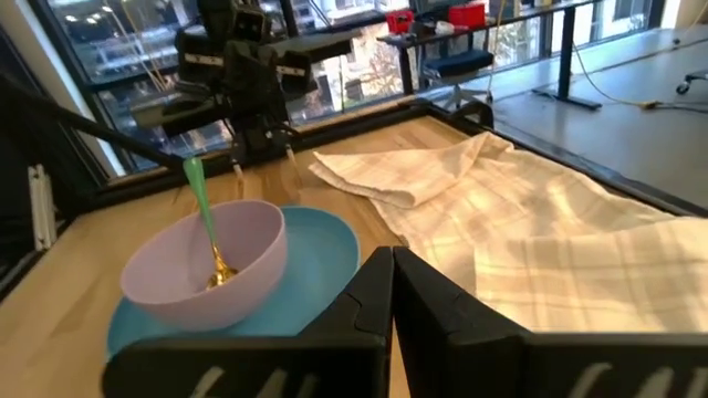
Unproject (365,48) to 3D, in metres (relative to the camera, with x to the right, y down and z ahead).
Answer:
(0.042, -1.429, 3.381)

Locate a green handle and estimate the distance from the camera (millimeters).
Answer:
(199,191), 392 millimeters

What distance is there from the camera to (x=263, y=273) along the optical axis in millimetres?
299

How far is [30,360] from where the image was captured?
361 mm

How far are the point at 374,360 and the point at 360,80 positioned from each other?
364.3 cm

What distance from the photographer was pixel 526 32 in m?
3.665

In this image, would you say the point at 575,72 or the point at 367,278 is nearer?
the point at 367,278

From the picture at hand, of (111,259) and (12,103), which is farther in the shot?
(12,103)

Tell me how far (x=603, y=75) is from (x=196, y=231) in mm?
4097

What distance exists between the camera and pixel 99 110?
10.800 ft

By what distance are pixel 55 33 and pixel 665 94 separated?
492.3 cm

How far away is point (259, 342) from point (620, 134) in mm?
2980

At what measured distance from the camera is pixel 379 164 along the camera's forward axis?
23.04 inches

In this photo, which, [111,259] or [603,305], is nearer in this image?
[603,305]

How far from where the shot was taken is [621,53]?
3.900 meters

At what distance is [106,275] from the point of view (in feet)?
1.552

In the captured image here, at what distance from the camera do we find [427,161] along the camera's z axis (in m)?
0.560

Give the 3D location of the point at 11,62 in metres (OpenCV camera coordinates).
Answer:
(-2.384, -0.933, 2.430)
